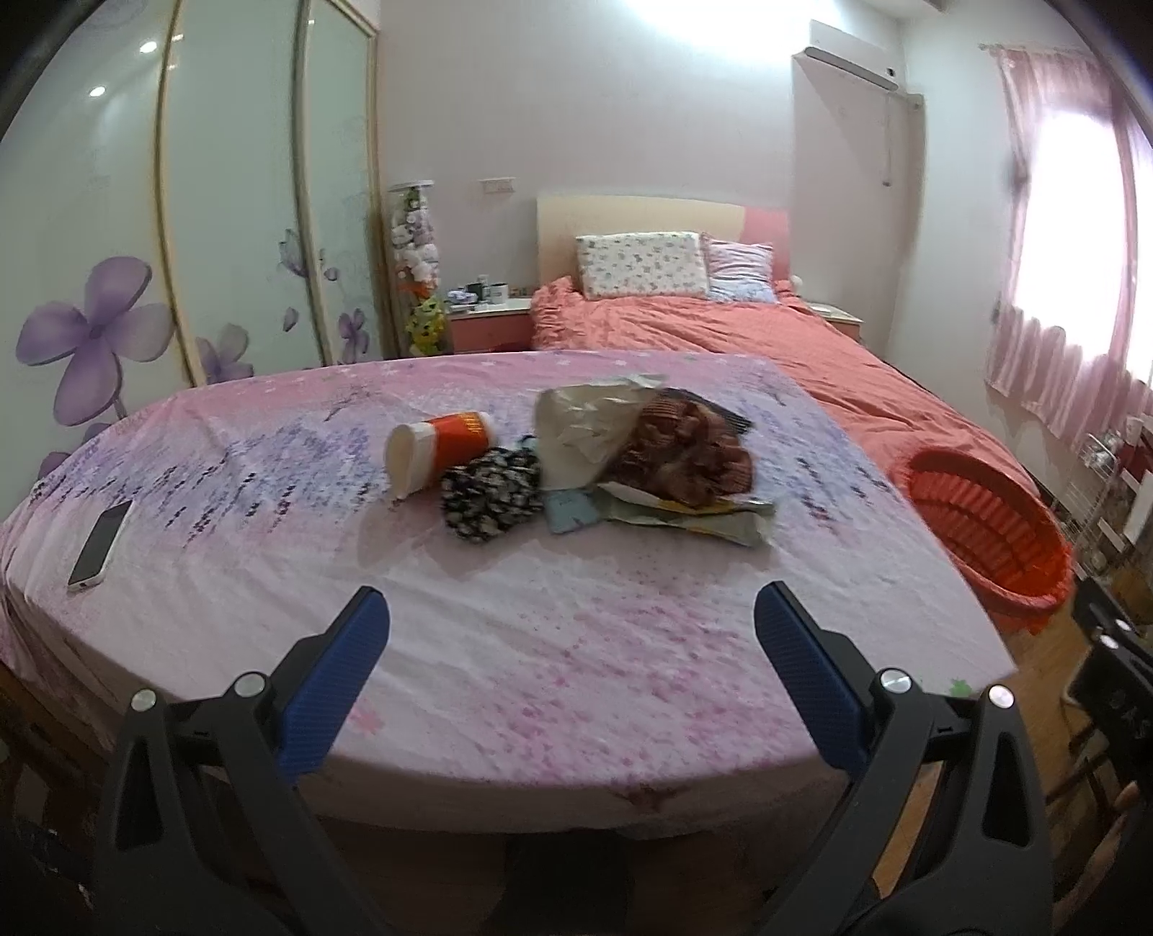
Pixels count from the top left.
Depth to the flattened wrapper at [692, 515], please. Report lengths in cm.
30.3

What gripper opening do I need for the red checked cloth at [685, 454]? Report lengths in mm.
90

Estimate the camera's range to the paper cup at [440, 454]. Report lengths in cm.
30.8

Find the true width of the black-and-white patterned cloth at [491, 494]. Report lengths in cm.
5.4

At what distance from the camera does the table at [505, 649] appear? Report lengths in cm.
22.7

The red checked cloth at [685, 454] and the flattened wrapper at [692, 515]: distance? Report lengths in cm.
4.5

